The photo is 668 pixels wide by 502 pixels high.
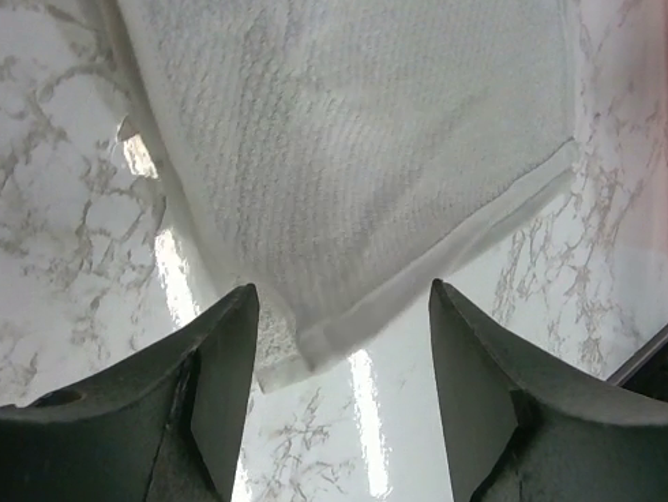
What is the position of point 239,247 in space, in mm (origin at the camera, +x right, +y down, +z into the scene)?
(-37, -1, 208)

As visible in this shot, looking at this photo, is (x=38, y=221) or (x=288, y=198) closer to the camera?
(x=38, y=221)

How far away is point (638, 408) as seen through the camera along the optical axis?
0.07 meters

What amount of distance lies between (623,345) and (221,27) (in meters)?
0.43

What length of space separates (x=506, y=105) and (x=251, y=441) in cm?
21.2

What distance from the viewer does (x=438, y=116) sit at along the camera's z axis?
0.836ft

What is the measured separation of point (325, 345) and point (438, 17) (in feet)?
0.52

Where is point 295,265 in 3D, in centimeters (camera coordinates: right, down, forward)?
(-1.6, 0.6, 22.6)

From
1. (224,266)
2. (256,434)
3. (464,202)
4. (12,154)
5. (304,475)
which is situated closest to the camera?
(12,154)

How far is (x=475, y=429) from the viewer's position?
0.10 meters

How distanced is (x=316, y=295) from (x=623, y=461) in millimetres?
194

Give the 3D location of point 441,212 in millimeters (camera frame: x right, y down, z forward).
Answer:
(55, -20, 273)

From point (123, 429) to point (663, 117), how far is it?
456 mm

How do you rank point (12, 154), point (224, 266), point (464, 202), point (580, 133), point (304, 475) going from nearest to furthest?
point (12, 154) < point (224, 266) < point (304, 475) < point (464, 202) < point (580, 133)

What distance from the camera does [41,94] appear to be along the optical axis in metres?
0.16

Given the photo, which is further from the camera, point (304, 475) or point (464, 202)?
point (464, 202)

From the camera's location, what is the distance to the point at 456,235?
0.932 feet

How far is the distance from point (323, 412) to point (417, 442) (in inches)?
3.19

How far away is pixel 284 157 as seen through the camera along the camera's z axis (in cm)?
21.0

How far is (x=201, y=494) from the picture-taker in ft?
0.30

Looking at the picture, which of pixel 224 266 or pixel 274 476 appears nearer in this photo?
pixel 224 266

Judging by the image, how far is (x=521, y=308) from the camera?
1.119ft

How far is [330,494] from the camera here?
274mm
